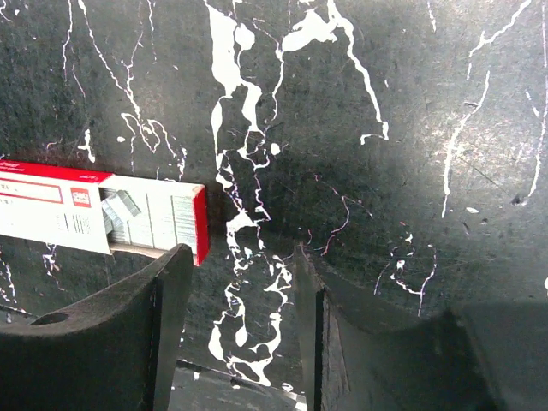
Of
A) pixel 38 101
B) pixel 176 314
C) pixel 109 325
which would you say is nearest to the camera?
pixel 109 325

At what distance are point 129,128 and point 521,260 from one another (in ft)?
0.566

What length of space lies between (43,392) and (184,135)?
12.2 cm

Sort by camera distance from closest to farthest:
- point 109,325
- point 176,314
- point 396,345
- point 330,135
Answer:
point 396,345, point 109,325, point 176,314, point 330,135

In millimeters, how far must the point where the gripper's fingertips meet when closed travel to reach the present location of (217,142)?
48

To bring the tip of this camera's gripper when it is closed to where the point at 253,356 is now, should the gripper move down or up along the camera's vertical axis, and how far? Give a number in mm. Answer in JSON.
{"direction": "down", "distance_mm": 67}

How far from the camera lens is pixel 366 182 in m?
0.150

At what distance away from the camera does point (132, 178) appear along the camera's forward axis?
0.559 feet

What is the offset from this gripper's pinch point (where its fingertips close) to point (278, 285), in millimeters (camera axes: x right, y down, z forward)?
(16, 20, 35)

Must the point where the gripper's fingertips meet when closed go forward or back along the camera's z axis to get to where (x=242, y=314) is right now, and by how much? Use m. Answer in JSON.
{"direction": "forward", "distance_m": 0.049}

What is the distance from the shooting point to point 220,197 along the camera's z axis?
0.552 feet

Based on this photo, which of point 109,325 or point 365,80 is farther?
point 365,80

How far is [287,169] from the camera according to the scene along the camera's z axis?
0.155m

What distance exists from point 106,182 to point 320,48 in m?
0.108

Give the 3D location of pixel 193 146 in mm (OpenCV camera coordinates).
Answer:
(-35, -25, 161)

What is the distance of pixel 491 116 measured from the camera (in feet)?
0.424

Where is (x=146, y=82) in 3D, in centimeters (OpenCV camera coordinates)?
(-5.3, -5.1, 15.3)

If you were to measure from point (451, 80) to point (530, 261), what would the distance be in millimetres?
79

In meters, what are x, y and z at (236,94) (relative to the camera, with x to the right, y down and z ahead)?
(-0.015, -0.044, 0.146)

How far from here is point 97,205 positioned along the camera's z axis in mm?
168

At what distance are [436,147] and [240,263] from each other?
0.332 ft

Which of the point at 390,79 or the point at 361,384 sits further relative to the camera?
the point at 390,79

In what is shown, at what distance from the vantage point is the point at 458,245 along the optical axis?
0.500 feet

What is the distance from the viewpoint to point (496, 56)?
0.121 meters

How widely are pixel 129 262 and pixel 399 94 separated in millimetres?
157

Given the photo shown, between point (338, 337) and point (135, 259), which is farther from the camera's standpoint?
point (135, 259)

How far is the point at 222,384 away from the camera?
0.229 m
